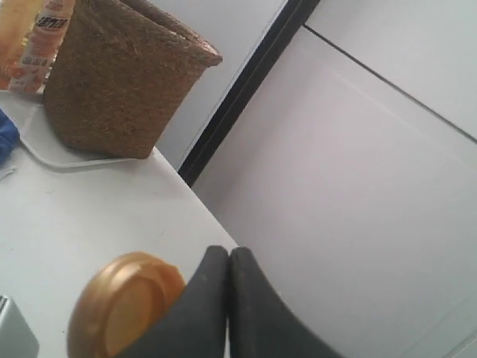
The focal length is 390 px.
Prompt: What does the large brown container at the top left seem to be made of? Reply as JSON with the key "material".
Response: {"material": "woven fibre, such as wicker"}

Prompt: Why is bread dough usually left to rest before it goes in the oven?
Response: Resting gives the yeast time to make gas, so the dough rises and the bread turns out lighter.

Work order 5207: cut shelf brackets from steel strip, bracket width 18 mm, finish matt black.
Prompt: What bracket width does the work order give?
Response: 18 mm

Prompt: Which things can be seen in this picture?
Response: There is a brown container, a pale cable, part of something blue, a patterned orange item, a rounded orange object, a pale object at the lower left corner, and a dark gripper finger on a white surface.

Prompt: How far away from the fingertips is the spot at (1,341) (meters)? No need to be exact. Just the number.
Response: 0.08

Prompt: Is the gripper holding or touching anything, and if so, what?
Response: It doesn't appear to be gripping anything, though a rounded orange object is right beside the dark finger.

